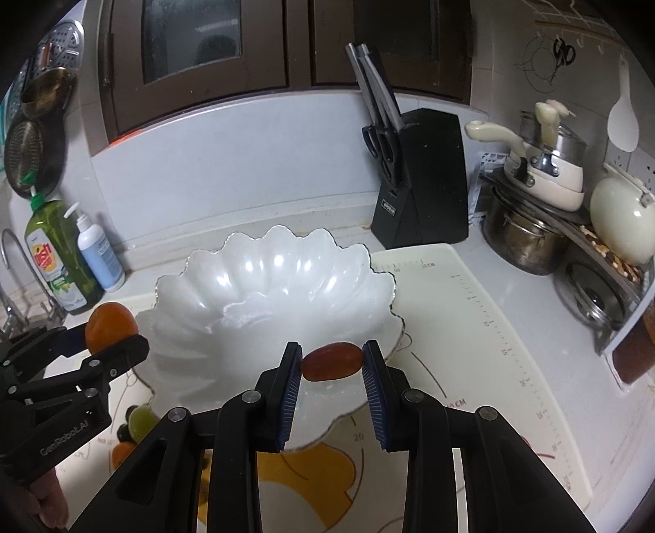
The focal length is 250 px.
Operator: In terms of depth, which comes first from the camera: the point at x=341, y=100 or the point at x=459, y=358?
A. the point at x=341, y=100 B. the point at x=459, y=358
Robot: B.
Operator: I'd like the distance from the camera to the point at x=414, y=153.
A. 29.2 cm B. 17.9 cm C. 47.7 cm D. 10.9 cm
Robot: A.
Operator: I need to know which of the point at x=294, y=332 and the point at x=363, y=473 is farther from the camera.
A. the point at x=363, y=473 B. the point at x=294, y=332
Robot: B.
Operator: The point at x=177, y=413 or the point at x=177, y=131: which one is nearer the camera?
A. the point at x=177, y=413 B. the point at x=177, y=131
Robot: A.
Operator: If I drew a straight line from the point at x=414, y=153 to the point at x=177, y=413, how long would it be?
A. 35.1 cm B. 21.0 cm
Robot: A.
